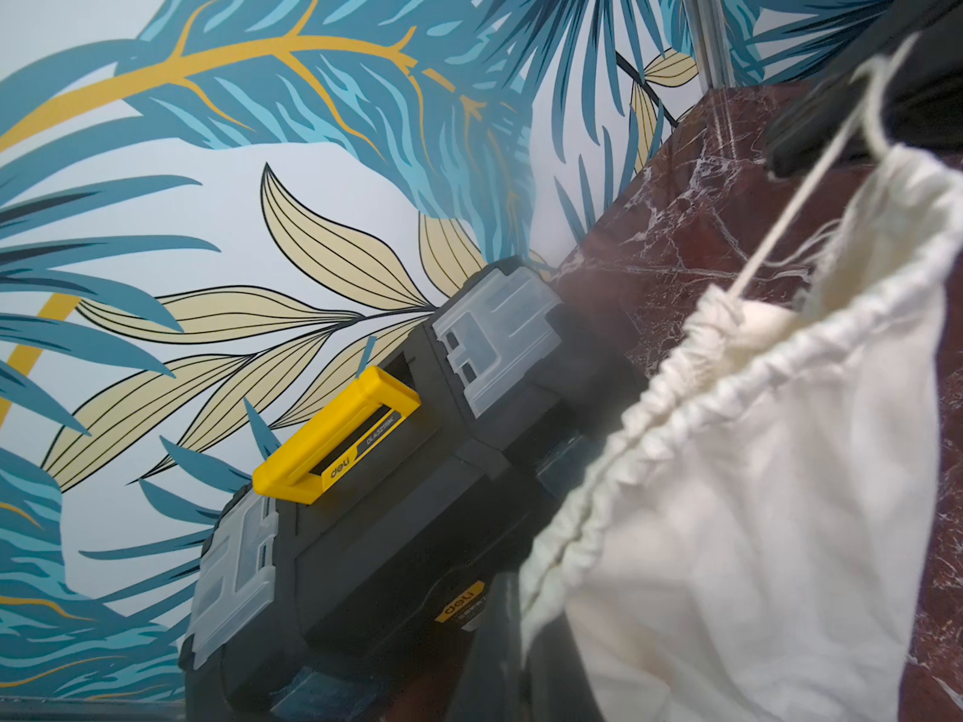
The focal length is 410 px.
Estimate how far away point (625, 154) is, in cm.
66.6
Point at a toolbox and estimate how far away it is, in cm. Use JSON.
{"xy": [414, 487], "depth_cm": 28.1}
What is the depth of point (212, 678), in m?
0.288
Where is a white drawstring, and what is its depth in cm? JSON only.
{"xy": [880, 66], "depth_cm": 10.2}
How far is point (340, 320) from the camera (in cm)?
49.6
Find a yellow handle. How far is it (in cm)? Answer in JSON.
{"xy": [282, 479], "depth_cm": 29.9}
